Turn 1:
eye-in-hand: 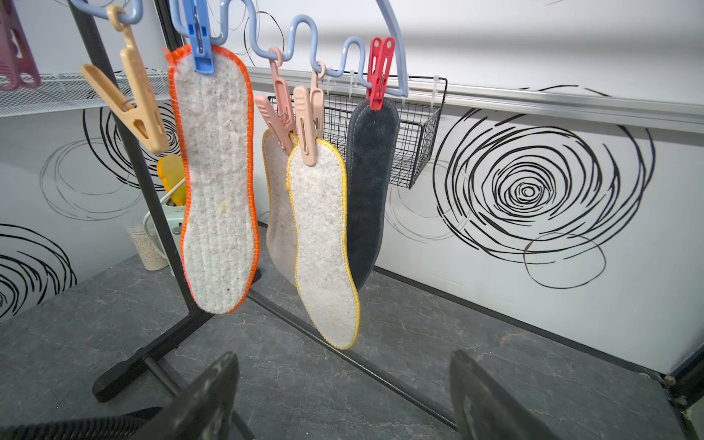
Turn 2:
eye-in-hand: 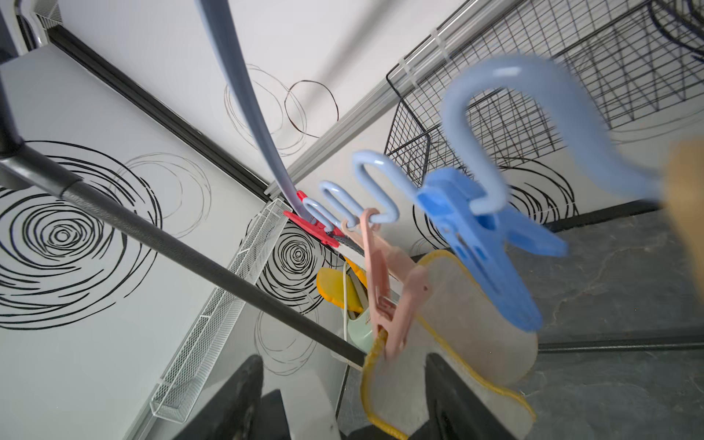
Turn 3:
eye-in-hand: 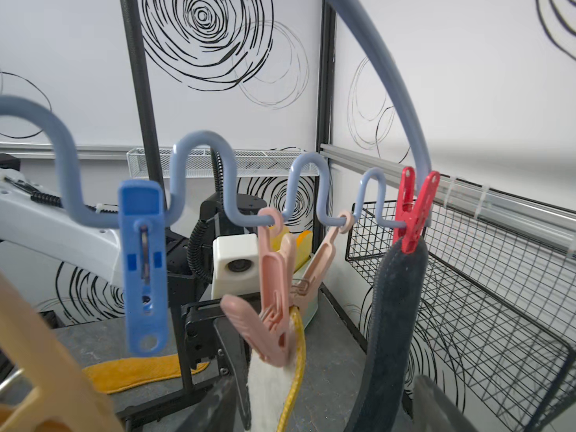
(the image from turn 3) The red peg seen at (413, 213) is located 69 millimeters from the end effector's fingertips.
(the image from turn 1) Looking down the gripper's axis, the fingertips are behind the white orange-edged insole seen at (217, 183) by 113 millimeters.
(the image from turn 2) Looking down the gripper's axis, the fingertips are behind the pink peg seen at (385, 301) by 42 millimeters.
